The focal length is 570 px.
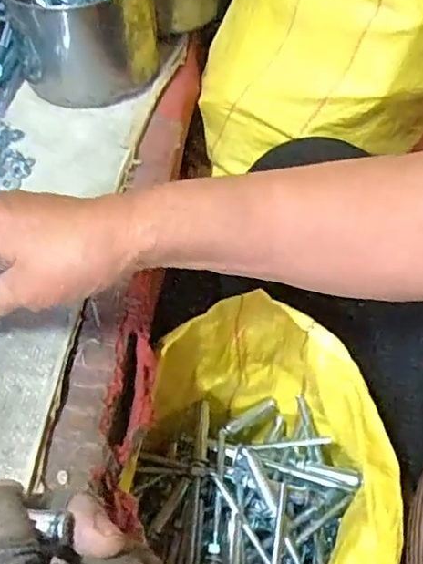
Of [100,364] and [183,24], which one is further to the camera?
[183,24]

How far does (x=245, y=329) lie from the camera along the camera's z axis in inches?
17.23

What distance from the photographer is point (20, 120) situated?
0.489 m

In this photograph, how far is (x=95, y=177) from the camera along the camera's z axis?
1.428ft

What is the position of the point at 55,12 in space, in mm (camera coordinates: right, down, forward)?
(-122, -211, 445)

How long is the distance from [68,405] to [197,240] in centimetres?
12.1

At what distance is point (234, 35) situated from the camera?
1.729 ft

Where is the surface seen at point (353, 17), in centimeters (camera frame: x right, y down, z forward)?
(11.3, -21.1, 46.4)

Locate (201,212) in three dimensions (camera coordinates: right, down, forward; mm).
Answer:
(-6, -37, 305)

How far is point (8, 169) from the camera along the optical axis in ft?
1.479

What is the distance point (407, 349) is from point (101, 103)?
0.328 m

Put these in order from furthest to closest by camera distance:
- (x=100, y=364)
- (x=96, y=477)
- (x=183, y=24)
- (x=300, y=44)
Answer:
(x=183, y=24) → (x=300, y=44) → (x=100, y=364) → (x=96, y=477)

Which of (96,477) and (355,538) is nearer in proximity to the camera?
(96,477)

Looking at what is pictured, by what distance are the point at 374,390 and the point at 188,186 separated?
203mm

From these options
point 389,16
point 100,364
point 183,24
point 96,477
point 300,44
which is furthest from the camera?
point 183,24

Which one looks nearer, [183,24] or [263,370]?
[263,370]

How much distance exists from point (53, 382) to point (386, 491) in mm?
208

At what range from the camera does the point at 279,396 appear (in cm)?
49.3

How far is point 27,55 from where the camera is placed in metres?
0.502

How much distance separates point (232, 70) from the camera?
0.534 metres

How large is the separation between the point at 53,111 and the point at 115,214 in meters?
0.251

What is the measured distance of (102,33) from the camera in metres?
0.454

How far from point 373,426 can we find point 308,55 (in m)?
0.313
